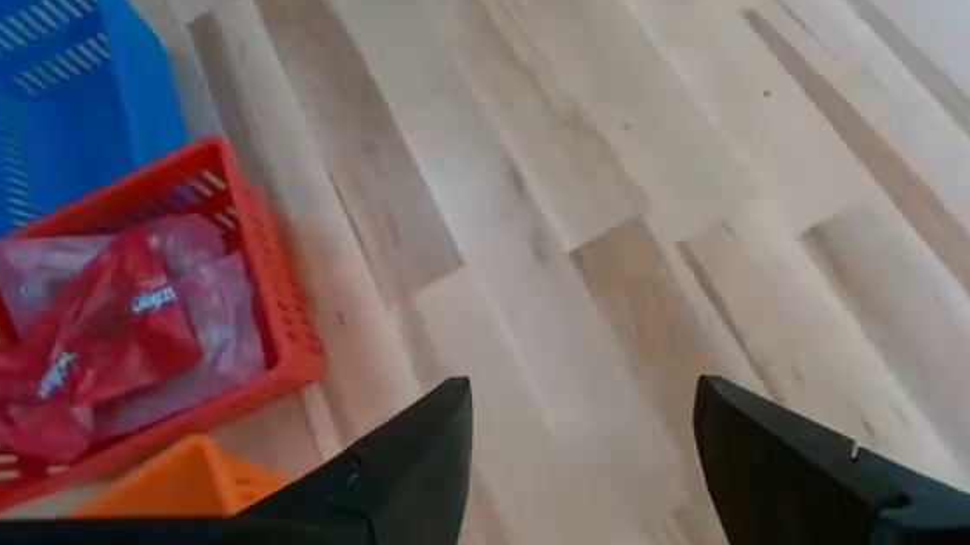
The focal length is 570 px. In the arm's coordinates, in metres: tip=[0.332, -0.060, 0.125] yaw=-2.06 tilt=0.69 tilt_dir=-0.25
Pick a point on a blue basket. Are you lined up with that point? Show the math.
Blue basket: at (78, 120)
Going straight down, the gripper lands at: (625, 446)
Error right in the image ~ -0.313 m
Error up in the image ~ 0.188 m
Image right, in the arm's axes = (cos(yaw), sin(yaw)) = (cos(-2.06), sin(-2.06)) = (-0.470, -0.883)
Image up, in the arm's axes = (-sin(yaw), cos(yaw)) = (0.883, -0.470)
Move = error right * image right + error up * image up = -0.313 * (-0.470, -0.883) + 0.188 * (0.883, -0.470) = (0.313, 0.188) m
Goal = tip + move = (0.332, -0.060) + (0.313, 0.188) = (0.645, 0.128) m
Distance to move = sqrt(0.313**2 + 0.188**2) = 0.365 m
Lined up (within 0.02 m)? 0.365 >= 0.02, so no
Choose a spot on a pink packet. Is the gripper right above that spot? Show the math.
Pink packet: at (212, 287)
Going straight down, the gripper lands at: (625, 446)
Error right in the image ~ -0.165 m
Error up in the image ~ 0.062 m
Image right, in the arm's axes = (cos(yaw), sin(yaw)) = (cos(-2.06), sin(-2.06)) = (-0.470, -0.883)
Image up, in the arm's axes = (-sin(yaw), cos(yaw)) = (0.883, -0.470)
Move = error right * image right + error up * image up = -0.165 * (-0.470, -0.883) + 0.062 * (0.883, -0.470) = (0.132, 0.117) m
Goal = tip + move = (0.332, -0.060) + (0.132, 0.117) = (0.464, 0.057) m
Distance to move = sqrt(0.132**2 + 0.117**2) = 0.176 m
Lined up (within 0.02 m)? 0.176 >= 0.02, so no
